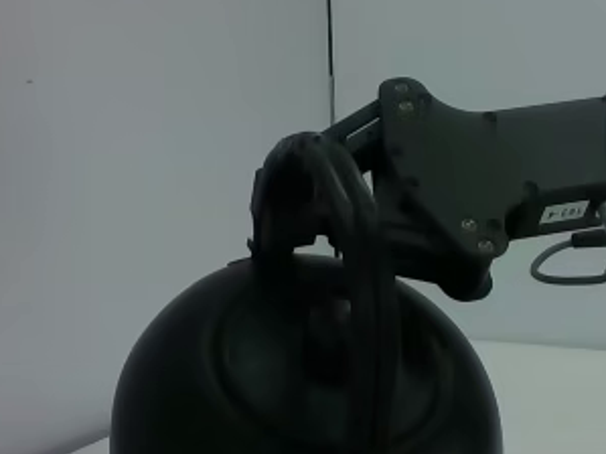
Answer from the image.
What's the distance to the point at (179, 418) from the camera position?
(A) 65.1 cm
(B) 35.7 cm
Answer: (B) 35.7 cm
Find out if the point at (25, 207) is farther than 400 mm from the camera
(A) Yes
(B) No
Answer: (A) Yes
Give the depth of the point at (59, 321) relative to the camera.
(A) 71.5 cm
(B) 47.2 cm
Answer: (A) 71.5 cm
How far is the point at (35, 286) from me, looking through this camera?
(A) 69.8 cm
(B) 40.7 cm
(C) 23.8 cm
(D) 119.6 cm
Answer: (A) 69.8 cm
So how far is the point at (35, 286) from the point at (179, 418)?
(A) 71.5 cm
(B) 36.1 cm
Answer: (B) 36.1 cm
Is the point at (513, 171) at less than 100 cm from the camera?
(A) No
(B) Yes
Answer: (B) Yes
